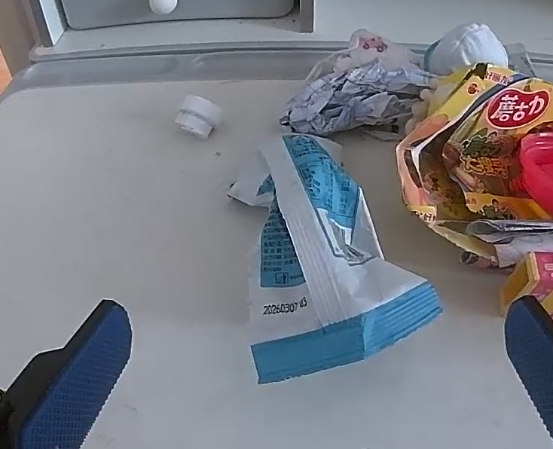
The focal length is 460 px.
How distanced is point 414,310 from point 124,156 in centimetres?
22.1

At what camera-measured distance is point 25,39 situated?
1.851 feet

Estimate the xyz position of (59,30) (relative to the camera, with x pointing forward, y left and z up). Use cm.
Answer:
(40.4, 22.5, 18.9)

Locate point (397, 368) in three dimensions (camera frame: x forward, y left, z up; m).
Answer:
(0.220, -0.059, -0.073)

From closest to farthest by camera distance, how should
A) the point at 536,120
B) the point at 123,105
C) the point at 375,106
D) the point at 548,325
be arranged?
the point at 548,325 < the point at 536,120 < the point at 375,106 < the point at 123,105

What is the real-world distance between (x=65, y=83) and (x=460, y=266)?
34.6 centimetres

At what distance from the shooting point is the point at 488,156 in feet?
0.837

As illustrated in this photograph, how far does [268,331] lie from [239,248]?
0.257 ft

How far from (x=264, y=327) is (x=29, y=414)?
134 mm

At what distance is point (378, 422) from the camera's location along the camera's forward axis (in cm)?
20.4

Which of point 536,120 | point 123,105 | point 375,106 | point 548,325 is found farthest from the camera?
point 123,105

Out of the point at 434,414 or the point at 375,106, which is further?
the point at 375,106

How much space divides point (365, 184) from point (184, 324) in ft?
0.457

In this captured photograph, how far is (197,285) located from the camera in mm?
252

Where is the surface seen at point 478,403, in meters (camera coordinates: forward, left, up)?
(0.205, -0.098, -0.092)

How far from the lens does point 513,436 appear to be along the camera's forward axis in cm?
19.2

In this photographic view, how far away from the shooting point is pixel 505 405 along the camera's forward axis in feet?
0.662

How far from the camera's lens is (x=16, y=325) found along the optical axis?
0.777 ft

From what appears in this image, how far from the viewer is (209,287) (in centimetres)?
25.1

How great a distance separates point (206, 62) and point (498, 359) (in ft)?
1.029

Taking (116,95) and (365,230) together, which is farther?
(116,95)

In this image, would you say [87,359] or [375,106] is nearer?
[87,359]

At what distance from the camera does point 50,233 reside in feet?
0.898
